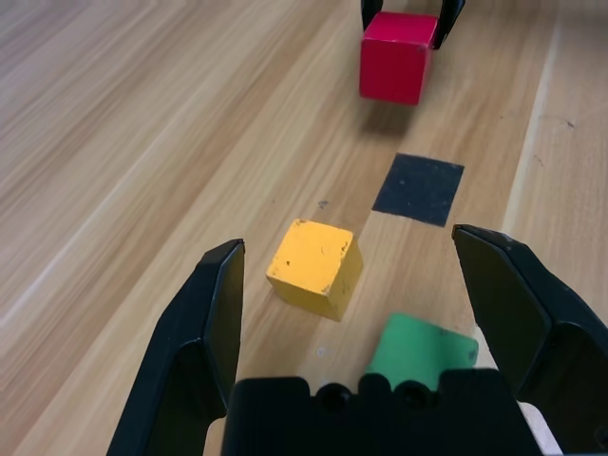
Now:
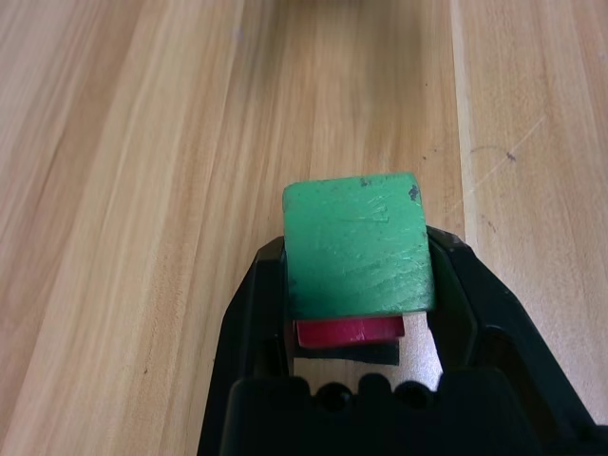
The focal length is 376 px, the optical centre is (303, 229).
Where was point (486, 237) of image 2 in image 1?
[534, 169]
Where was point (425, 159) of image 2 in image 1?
[501, 118]
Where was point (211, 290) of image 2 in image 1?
[331, 164]
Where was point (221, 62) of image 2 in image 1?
hidden
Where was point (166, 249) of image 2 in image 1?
[309, 139]
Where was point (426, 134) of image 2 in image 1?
[507, 103]
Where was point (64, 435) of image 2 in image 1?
[219, 218]
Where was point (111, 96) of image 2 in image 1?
[299, 57]
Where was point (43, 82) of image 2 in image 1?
[261, 46]
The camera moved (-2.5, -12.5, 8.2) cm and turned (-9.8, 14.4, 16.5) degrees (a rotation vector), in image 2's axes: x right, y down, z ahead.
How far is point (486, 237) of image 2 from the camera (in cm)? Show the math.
In image 1: (534, 169)
Lens distortion: small
With the camera's turn undone = (534, 169) rotated by (9.8, -14.4, -16.5) degrees = (396, 63)
Parallax in y = 63 - 237 = -174 px
Pixels from centre = 63 - 229 = -166 px
Depth = (focal length * move down - pixels from centre * move ahead) / parallax = (376 * (-12.5) - (-166) * 8.2) / (-174) = (-4700 - (-1361.2)) / (-174) = -3338.8 / (-174) = 19.2 cm
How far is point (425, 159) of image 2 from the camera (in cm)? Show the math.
In image 1: (501, 118)
Lens distortion: small
With the camera's turn undone = (501, 118) rotated by (9.8, -14.4, -16.5) degrees = (357, 18)
Parallax in y = 18 - 159 = -141 px
Pixels from centre = 18 - 229 = -211 px
Depth = (focal length * move down - pixels from centre * move ahead) / parallax = (376 * (-12.5) - (-211) * 8.2) / (-141) = (-4700 - (-1730.2)) / (-141) = -2969.8 / (-141) = 21.1 cm
